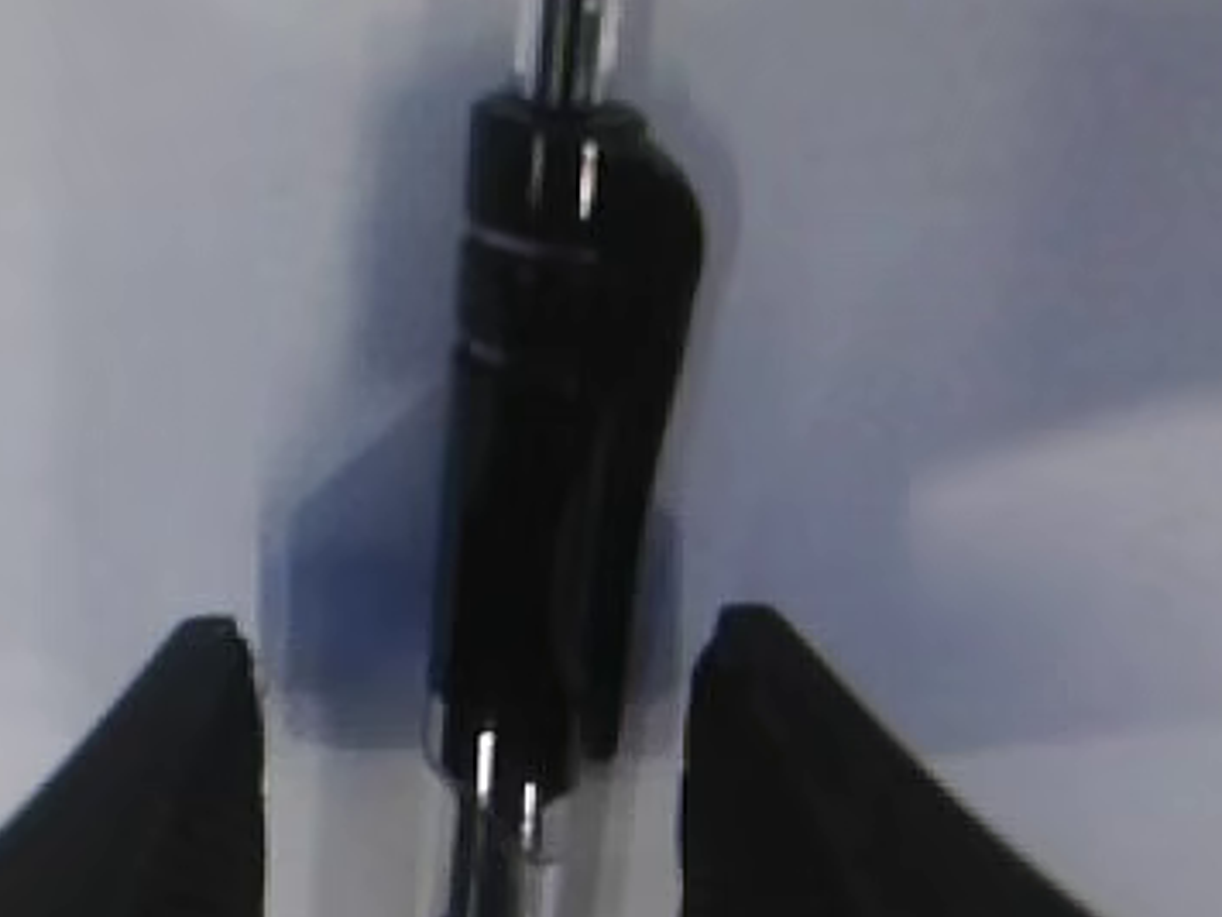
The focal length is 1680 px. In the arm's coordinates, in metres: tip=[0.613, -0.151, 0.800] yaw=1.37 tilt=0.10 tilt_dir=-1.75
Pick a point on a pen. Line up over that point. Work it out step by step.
Pen: pixel (540, 547)
Going straight down, the gripper lands at: (461, 662)
Error right in the image ≈ 0.006 m
Error up in the image ≈ 0.012 m
Image right, in the arm's axes = (cos(yaw), sin(yaw)) = (cos(1.37), sin(1.37)) = (0.199, 0.980)
Image up, in the arm's axes = (-sin(yaw), cos(yaw)) = (-0.980, 0.199)
Move = error right · image right + error up · image up = 0.006 · (0.199, 0.980) + 0.012 · (-0.980, 0.199) = (-0.011, 0.008) m
New position = tip + move = (0.613, -0.151) + (-0.011, 0.008) = (0.602, -0.143) m
Distance to move = √((-0.011)² + 0.008²) = 0.014 m
Already lined up (within 0.02 m)? 0.014 < 0.02, so yes
